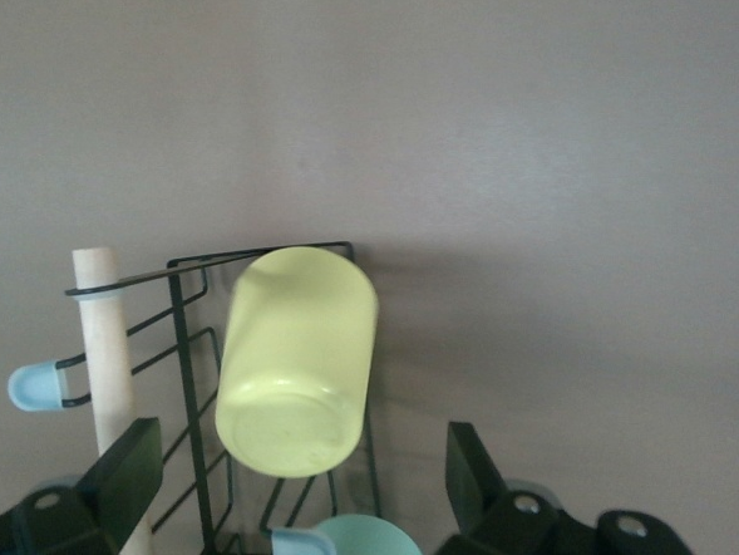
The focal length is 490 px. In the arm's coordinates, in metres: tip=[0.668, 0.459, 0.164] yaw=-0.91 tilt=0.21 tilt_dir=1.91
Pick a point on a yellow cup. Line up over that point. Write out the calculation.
Yellow cup: at (297, 361)
Spot straight below the gripper: (319, 414)
Error right in the image ≈ -0.009 m
Error up in the image ≈ 0.019 m
Image right, in the arm's axes = (cos(yaw), sin(yaw)) = (cos(-0.91), sin(-0.91)) = (0.614, -0.790)
Image up, in the arm's axes = (-sin(yaw), cos(yaw)) = (0.790, 0.614)
Move = error right × image right + error up × image up = -0.009 × (0.614, -0.790) + 0.019 × (0.790, 0.614) = (0.009, 0.019) m
New position = tip + move = (0.668, 0.459) + (0.009, 0.019) = (0.677, 0.478) m
Distance to move = √(0.009² + 0.019²) = 0.021 m
Lined up already (within 0.02 m)? 0.021 ≥ 0.02, so no
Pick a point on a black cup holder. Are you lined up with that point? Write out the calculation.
Black cup holder: at (186, 367)
Spot straight below the gripper: (319, 414)
Error right in the image ≈ -0.133 m
Error up in the image ≈ -0.028 m (measured parallel to the ground, though from here the point appears above the landing spot)
Image right, in the arm's axes = (cos(yaw), sin(yaw)) = (cos(-0.91), sin(-0.91)) = (0.614, -0.790)
Image up, in the arm's axes = (-sin(yaw), cos(yaw)) = (0.790, 0.614)
Move = error right × image right + error up × image up = -0.133 × (0.614, -0.790) + (-0.028) × (0.790, 0.614) = (-0.104, 0.088) m
New position = tip + move = (0.668, 0.459) + (-0.104, 0.088) = (0.564, 0.547) m
Distance to move = √((-0.104)² + 0.088²) = 0.136 m
Lined up (within 0.02 m)? 0.136 ≥ 0.02, so no
